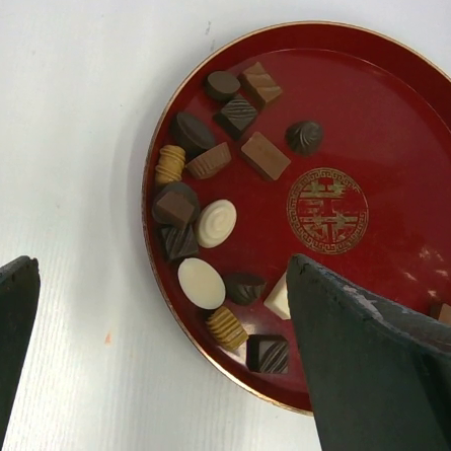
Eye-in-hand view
Give the horizontal offset in the image from the fingertips to the chocolate. Answer in centimetres. Format: JSON Use signs: + is left.
Answer:
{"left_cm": -3.9}
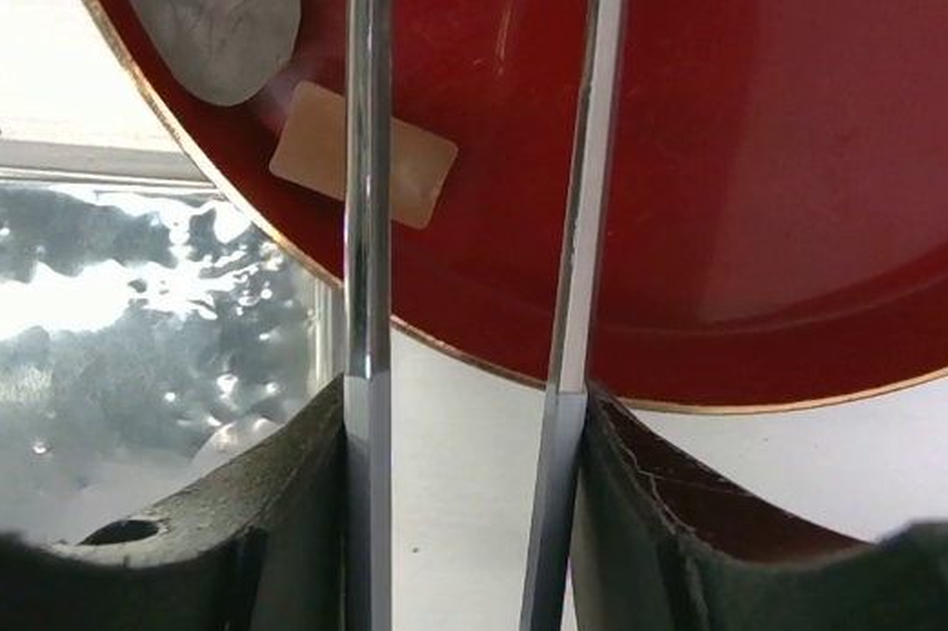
Give the horizontal offset in the image from the fingertips to the plate @ (x=888, y=128). Answer in centimetres. Format: JSON Use signs: + is left.
Answer:
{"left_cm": -10.4}
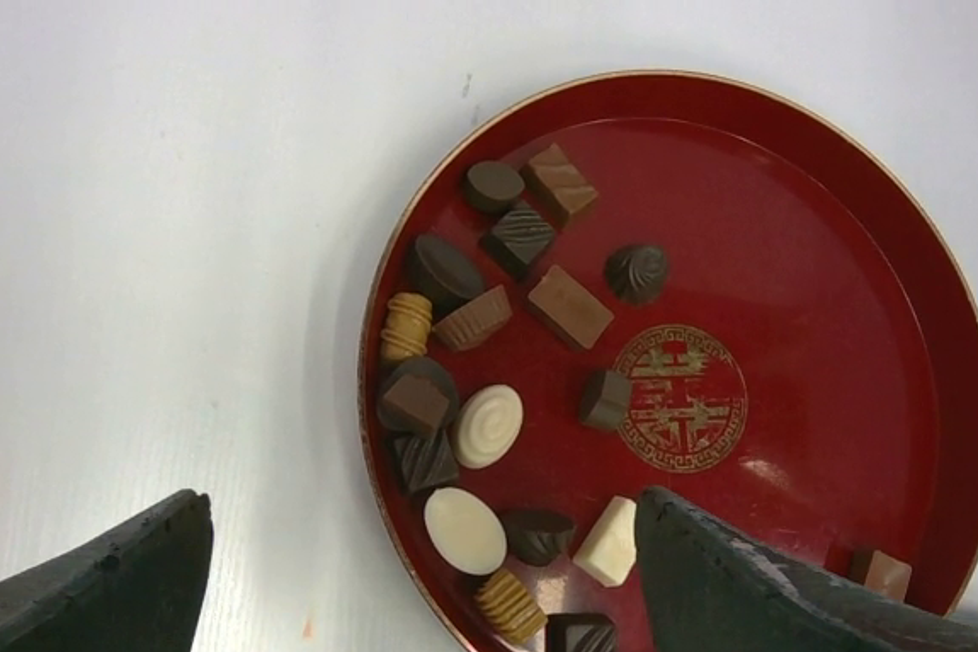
Give the horizontal offset in the image from the fingertips to the plate @ (x=803, y=307). Answer in centimetres. Format: JSON Count left as positive.
Answer:
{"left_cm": -18.8}
